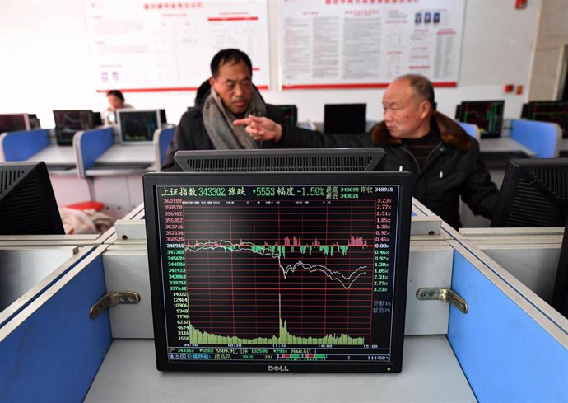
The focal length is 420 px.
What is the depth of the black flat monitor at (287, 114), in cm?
332.0
